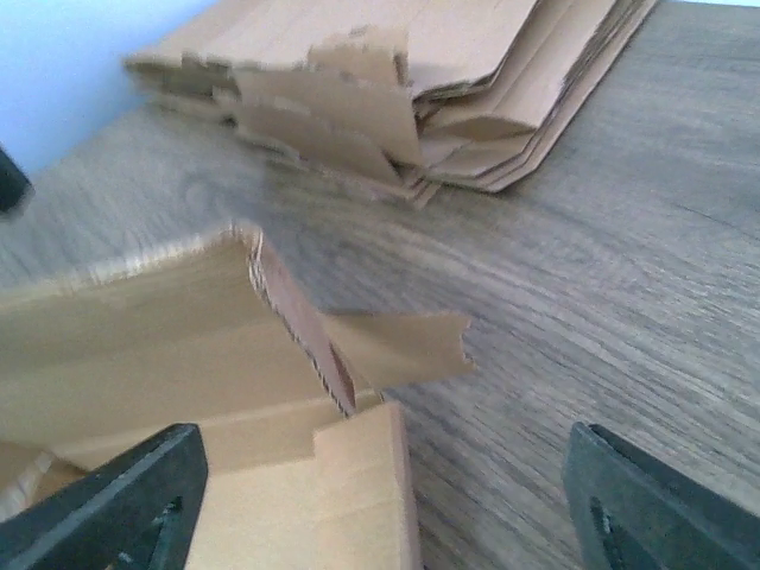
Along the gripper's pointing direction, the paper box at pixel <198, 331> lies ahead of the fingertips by 60 mm.
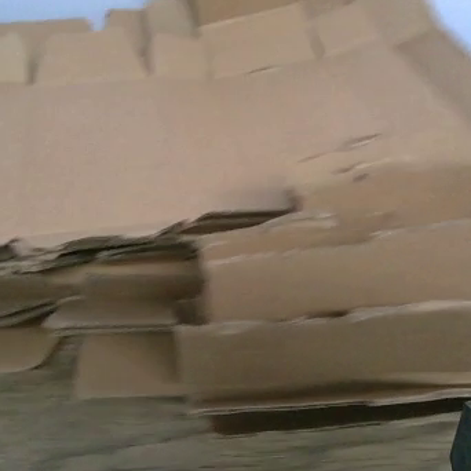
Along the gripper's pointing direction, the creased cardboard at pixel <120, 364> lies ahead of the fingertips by 135 mm.
